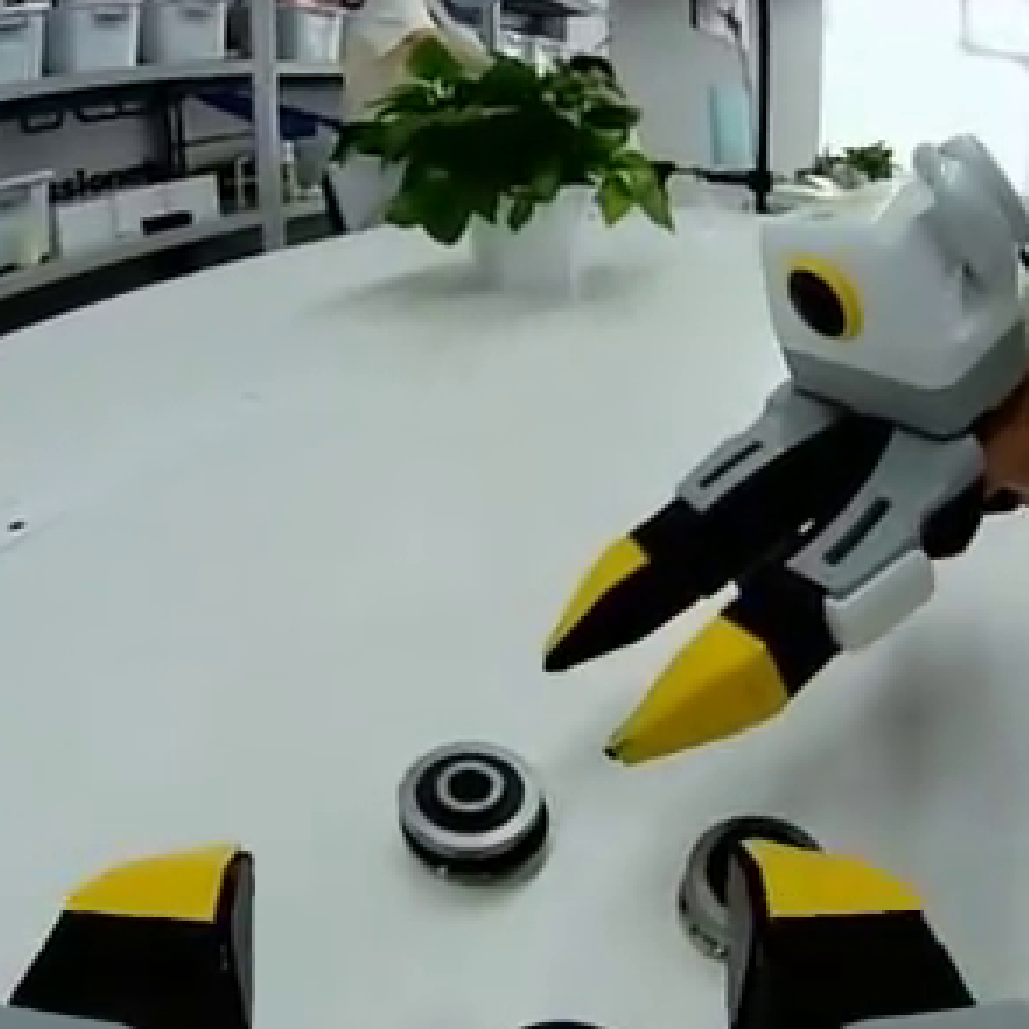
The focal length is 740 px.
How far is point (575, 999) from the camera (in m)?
0.163
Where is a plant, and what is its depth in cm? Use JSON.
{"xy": [491, 138], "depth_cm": 72.5}
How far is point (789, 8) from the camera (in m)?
4.438
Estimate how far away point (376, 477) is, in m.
0.419
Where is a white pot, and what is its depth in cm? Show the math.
Location: (540, 257)
Endpoints: (474, 243), (579, 243)
Apparent size = 579 - 474 = 105 px
Real size ≈ 12.3 cm
Depth = focal length * real size / apparent size = 740 * 12.3 / 105 = 86.7 cm
